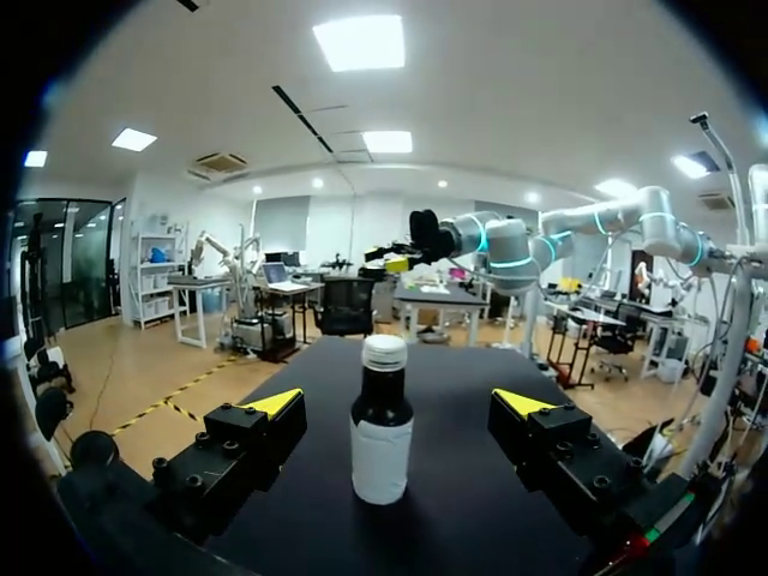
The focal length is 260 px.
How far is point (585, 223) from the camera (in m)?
0.590
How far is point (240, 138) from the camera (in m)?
2.164
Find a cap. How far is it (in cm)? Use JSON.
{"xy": [385, 353], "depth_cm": 21.1}
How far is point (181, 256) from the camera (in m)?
3.315
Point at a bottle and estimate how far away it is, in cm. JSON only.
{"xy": [382, 413], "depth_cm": 20.7}
